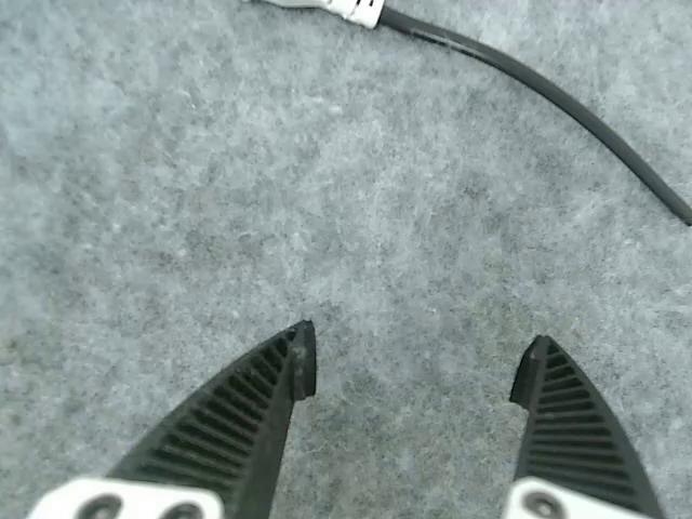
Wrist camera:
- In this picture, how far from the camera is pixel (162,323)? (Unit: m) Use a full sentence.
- The depth at pixel (162,323) is 0.122 m.
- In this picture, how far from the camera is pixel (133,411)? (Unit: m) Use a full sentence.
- The depth at pixel (133,411) is 0.120 m.
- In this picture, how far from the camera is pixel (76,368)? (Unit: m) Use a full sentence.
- The depth at pixel (76,368) is 0.117 m.
